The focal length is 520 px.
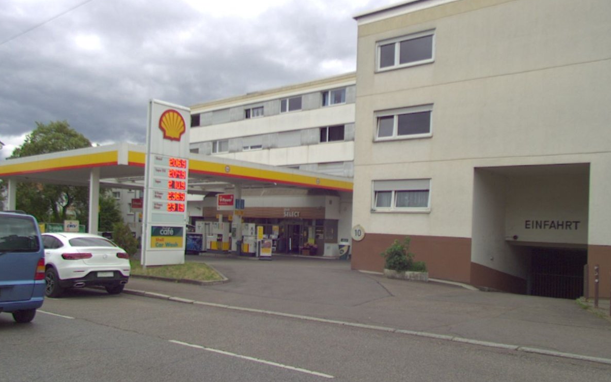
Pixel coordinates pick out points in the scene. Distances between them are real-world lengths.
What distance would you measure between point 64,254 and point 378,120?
14.9 metres

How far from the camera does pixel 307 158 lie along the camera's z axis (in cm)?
3959

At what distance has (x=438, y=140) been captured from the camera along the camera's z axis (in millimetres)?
18897

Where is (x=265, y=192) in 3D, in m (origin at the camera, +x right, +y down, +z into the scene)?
(-3.17, 0.13, 40.29)

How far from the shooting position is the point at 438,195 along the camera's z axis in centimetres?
1873

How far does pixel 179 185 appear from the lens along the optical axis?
19204mm

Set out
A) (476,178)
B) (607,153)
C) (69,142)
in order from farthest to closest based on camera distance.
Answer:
(69,142) > (476,178) > (607,153)

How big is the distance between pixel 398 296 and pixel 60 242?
8.27m

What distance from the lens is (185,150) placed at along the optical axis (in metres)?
19.4

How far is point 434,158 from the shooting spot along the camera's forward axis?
18.9 metres

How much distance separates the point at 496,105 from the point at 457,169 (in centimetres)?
237

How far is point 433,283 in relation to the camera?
695 inches

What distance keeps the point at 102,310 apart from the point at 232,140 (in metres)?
34.9

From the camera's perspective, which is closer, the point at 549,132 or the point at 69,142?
the point at 549,132

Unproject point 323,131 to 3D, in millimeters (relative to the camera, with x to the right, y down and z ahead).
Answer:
(1293, -4340, 39439)

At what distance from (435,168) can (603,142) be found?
522 cm

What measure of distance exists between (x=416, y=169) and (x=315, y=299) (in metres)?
8.40

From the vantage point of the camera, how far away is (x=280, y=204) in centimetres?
3860

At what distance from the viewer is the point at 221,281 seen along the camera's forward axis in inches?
621

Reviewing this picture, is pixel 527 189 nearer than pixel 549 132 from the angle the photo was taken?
No

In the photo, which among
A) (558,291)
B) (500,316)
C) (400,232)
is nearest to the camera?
(500,316)

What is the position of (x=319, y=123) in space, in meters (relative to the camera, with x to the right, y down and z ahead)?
(1.05, -4.84, 38.94)

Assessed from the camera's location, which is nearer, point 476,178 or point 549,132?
point 549,132
